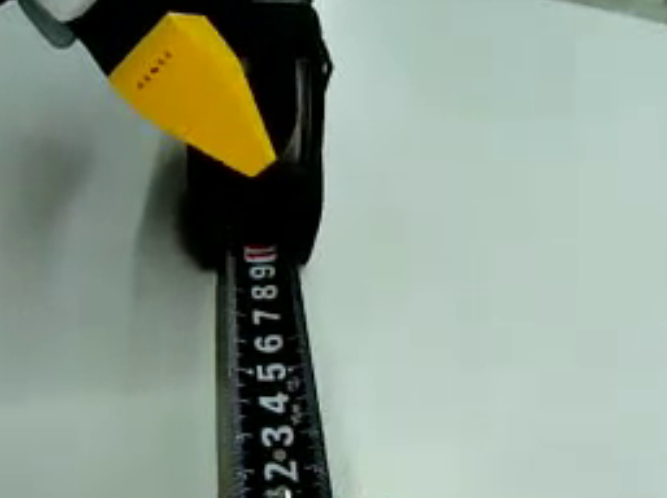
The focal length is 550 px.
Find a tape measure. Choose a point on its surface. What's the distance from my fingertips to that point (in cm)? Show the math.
Where the fingertips would meet: at (309, 491), depth ≈ 12.5 cm
Tape measure: at (276, 481), depth ≈ 11.6 cm
Ahead = object depth - fingertip depth = 11.6 - 12.5 = -0.9 cm
Right of the fingertips ≈ -0.8 cm
Down from the fingertips ≈ -0.7 cm
Total distance = sqrt(ahead^2 + right^2 + down^2) = sqrt((-0.9)^2 + (-0.8)^2 + (-0.7)^2) = 1.4 cm
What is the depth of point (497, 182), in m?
0.246
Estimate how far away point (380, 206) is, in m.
0.230
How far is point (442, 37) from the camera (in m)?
0.390
